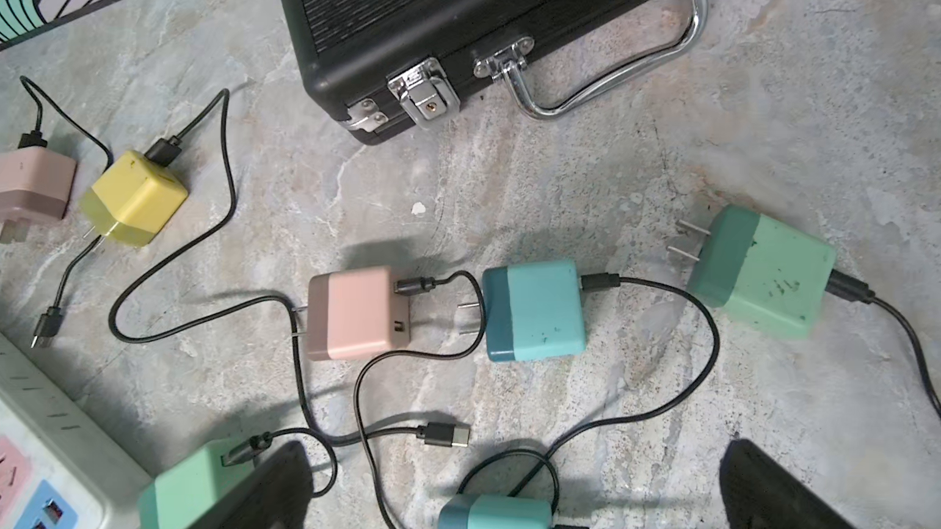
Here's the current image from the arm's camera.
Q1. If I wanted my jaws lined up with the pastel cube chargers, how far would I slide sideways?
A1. About 0.5 in right, I think.

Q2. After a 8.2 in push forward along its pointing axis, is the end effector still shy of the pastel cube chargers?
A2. no

